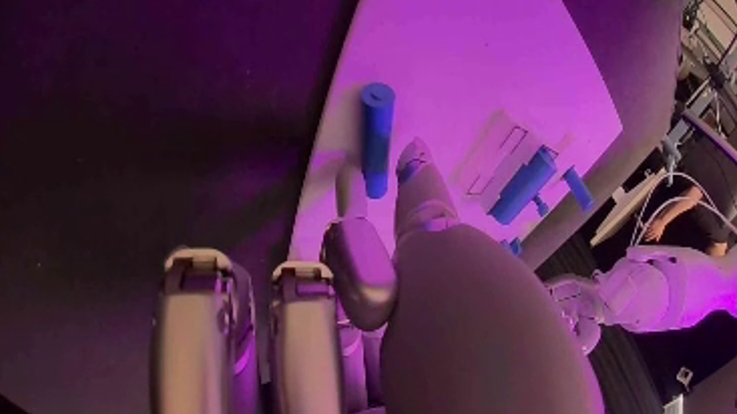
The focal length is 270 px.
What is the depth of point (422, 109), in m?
0.13
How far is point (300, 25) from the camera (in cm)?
8.2
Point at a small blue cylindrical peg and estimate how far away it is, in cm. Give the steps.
Location: (376, 135)
Endpoints: (377, 83), (377, 197)
Size in pixels = 197 - 83 = 114 px
Physical size ≈ 5.0 cm
Depth = focal length * physical size / size in pixels = 270 * 5.0 / 114 = 11.8 cm
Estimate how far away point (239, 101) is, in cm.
9.0
